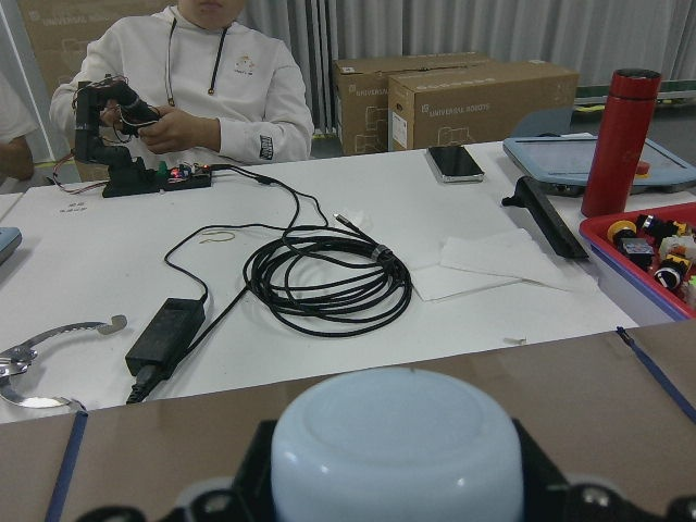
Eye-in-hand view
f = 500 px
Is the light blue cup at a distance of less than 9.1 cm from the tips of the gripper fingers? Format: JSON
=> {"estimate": true}
